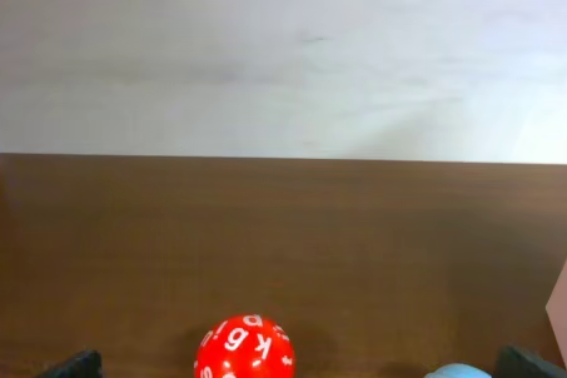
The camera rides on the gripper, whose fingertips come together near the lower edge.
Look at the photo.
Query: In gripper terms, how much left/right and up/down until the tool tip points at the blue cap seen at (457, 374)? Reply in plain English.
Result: Depth aside, aligning with the blue cap seen at (457, 374) needs a move of 9.0 cm right and 11.0 cm down.
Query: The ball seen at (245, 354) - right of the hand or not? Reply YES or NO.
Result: NO.
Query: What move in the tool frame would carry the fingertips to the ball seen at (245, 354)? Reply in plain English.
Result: The fingertips will meet the ball seen at (245, 354) after a gripper-frame move of 3.4 cm left, 10.1 cm down and 11.1 cm forward.
